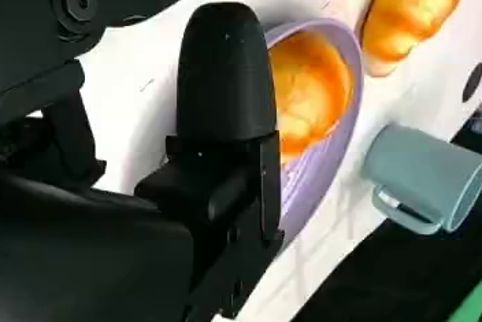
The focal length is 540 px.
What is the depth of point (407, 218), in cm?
48.6
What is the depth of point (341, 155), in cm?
41.3
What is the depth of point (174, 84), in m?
0.28
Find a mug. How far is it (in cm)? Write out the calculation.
Pixel: (426, 177)
Edge pixels: (363, 160), (474, 203)
Size in pixels = sqrt((474 - 363)**2 + (203 - 160)**2) = 119 px
Actual size ~ 10.8 cm
Distance = focal length * actual size / size in pixels = 540 * 10.8 / 119 = 49.0 cm
